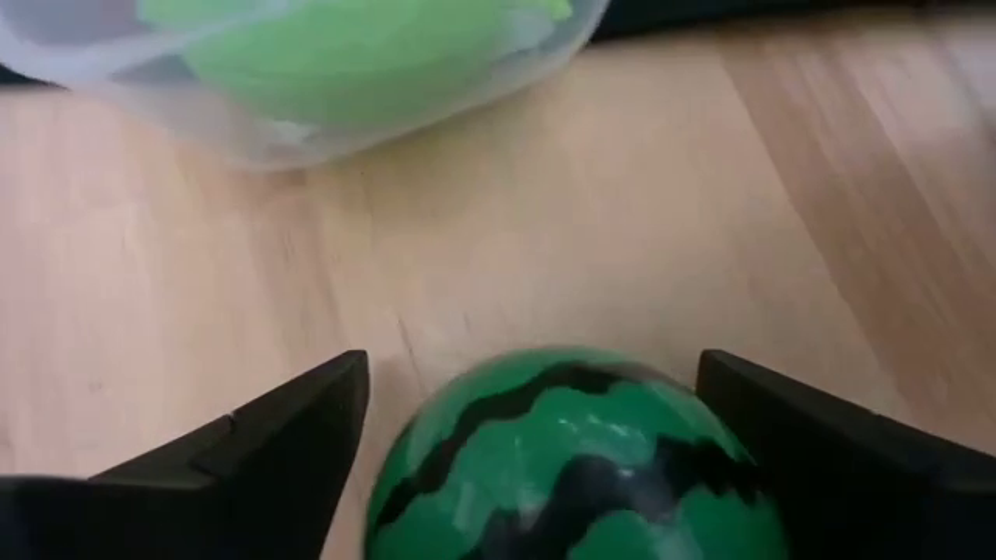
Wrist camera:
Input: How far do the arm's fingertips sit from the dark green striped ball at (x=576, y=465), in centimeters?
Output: About 4.8 cm.
